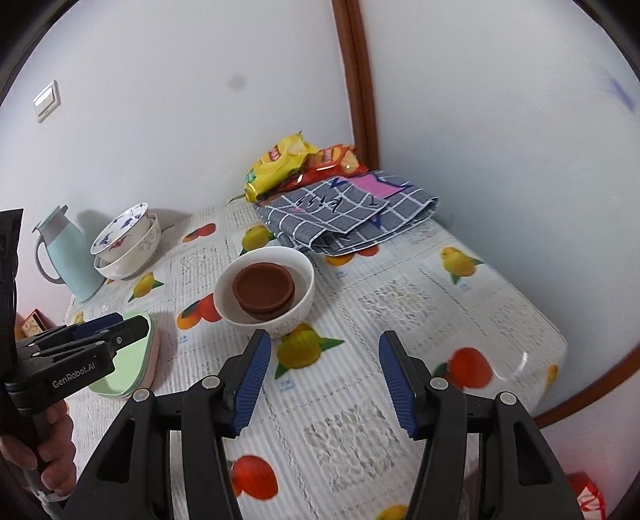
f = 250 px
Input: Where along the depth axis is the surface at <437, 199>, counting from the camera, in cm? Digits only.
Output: 37.3
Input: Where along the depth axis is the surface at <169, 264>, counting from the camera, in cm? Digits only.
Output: 41.3
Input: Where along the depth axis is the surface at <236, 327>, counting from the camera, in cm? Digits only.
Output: 24.1
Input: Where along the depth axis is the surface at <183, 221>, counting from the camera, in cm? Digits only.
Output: 55.4
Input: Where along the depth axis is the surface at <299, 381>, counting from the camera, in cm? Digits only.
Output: 24.2
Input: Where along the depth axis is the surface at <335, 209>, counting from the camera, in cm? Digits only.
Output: 41.2
